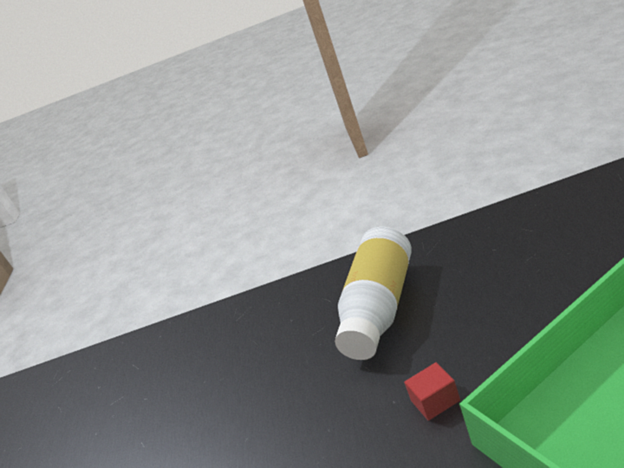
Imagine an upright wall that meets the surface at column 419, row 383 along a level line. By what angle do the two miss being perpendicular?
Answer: 0 degrees.
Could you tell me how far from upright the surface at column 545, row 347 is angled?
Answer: 0 degrees.
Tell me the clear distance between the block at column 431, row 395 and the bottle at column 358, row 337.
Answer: 0.041 m.
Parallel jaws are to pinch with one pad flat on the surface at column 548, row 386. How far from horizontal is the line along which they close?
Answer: 90 degrees.
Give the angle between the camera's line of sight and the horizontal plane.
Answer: 31 degrees.
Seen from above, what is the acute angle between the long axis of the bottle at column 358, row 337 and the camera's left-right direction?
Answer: 73 degrees.
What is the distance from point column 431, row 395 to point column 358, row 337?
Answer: 0.071 m.
